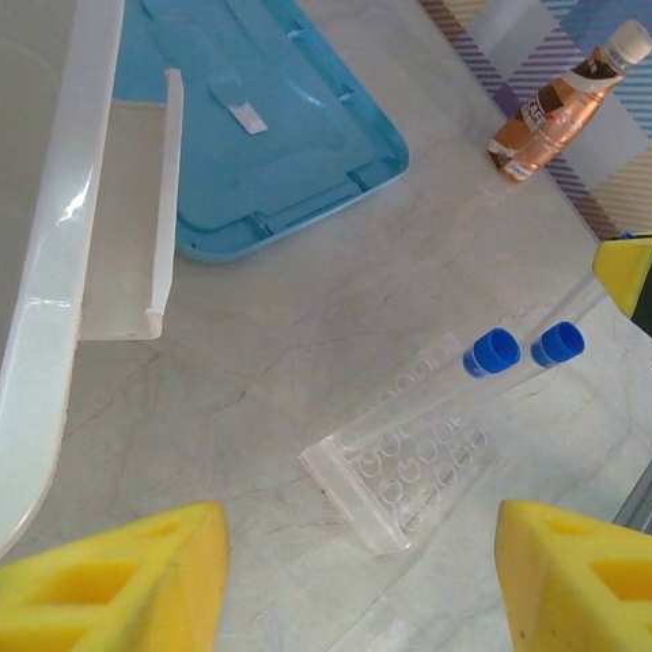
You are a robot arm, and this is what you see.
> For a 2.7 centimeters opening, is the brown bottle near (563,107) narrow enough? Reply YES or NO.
NO
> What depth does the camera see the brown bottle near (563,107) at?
48.2 centimeters
